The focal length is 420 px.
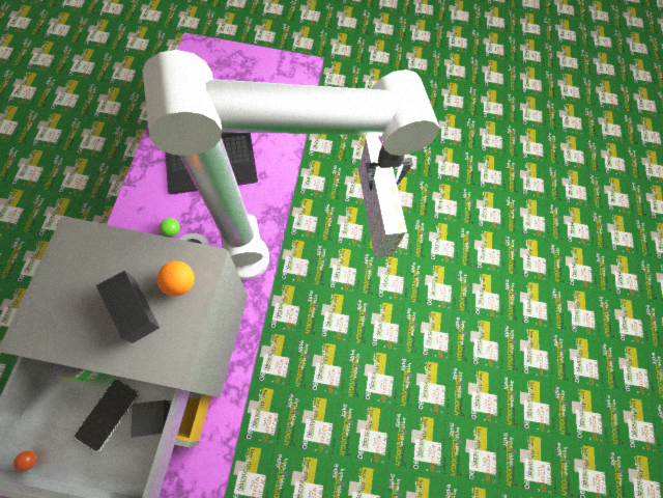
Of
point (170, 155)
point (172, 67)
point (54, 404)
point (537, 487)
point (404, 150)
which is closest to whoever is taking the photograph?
point (172, 67)

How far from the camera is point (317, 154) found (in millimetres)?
2294

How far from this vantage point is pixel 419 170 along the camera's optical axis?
7.541 ft

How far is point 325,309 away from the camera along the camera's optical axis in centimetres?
198.5

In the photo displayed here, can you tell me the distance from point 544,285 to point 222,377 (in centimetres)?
165.0

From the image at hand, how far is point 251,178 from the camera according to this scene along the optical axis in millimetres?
1473

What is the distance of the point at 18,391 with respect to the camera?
0.902m

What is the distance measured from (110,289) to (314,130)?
523 mm

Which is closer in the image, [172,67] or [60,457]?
[172,67]

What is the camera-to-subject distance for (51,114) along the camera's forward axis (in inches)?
89.44

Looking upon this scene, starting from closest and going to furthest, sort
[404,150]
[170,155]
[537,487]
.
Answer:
[404,150]
[170,155]
[537,487]

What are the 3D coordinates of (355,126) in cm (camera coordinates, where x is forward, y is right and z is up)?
(77.7, 4.5, 22.5)

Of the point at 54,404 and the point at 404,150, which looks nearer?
the point at 404,150

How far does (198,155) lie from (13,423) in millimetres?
719

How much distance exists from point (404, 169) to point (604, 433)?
165.2cm

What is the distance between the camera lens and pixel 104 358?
0.870 m

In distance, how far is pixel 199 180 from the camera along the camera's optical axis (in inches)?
32.70

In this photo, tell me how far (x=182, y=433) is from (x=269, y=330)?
78.9cm

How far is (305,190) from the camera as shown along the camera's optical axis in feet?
7.243

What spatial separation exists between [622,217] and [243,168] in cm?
203.3

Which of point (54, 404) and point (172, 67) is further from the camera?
point (54, 404)

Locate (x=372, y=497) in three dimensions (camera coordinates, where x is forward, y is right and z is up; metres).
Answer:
(1.716, 0.166, -1.005)

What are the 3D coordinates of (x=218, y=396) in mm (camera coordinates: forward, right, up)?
(1188, -318, -414)
